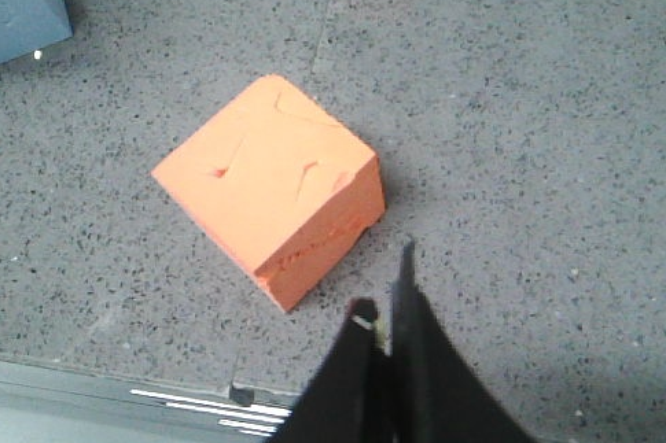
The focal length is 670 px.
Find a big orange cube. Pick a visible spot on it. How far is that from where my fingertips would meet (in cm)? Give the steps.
Where the fingertips would meet: pixel (394, 349), depth ≈ 11.7 cm
Big orange cube: pixel (273, 176), depth ≈ 25.1 cm
Forward = object depth - fingertip depth = 25.1 - 11.7 = 13.4 cm
Right of the fingertips ≈ -4.1 cm
Down from the fingertips ≈ -2.7 cm
Straight-line distance = √(forward² + right² + down²) = √(13.4² + (-4.1)² + (-2.7)²) = 14.3 cm
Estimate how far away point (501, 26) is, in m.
0.35
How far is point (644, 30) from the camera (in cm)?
34.0
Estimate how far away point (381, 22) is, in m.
0.35
